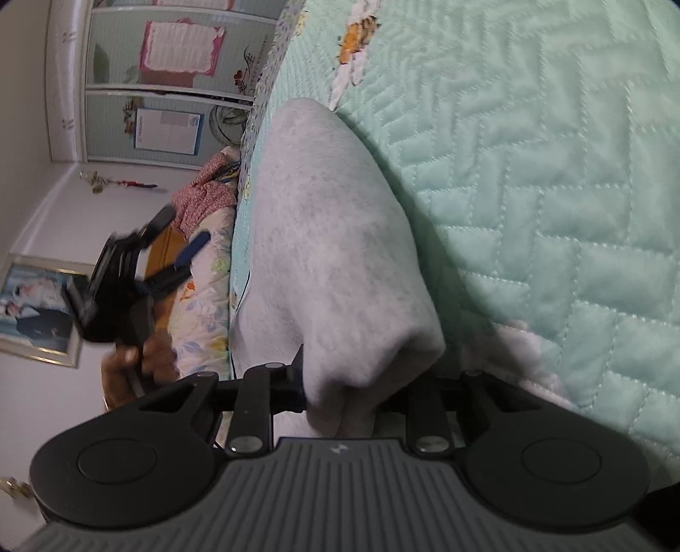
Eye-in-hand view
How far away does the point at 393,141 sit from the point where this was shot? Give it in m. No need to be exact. 0.17
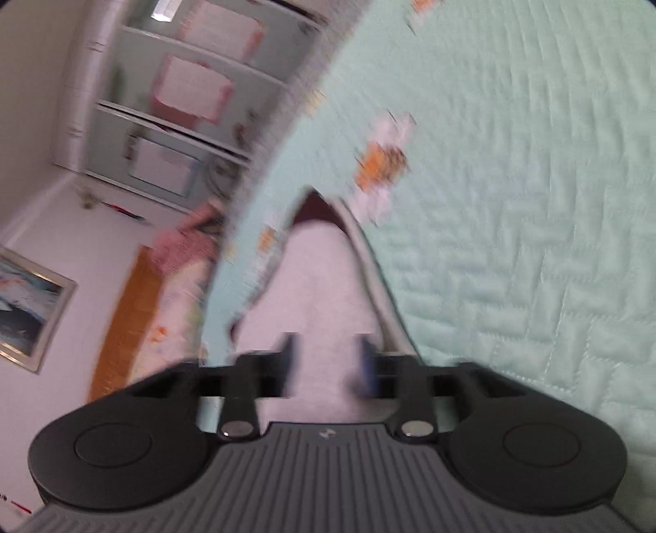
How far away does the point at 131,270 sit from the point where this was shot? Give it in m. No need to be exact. 1.72
